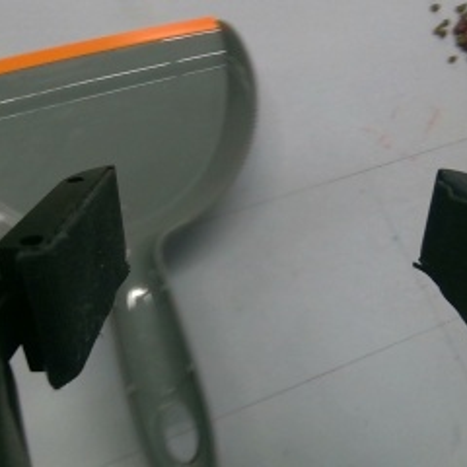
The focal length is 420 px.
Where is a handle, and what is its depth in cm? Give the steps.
Pixel: (168, 403)
Opposite edges: (123, 375), (189, 356)
Apparent span = √((189 − 123)² + (375 − 356)²) = 69 px
Actual span ≈ 3.1 cm
Distance from the camera = focal length × actual span / apparent span = 420 × 3.1 / 69 = 18.9 cm
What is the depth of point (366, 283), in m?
0.22
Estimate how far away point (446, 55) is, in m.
0.28
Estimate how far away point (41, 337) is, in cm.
7.6
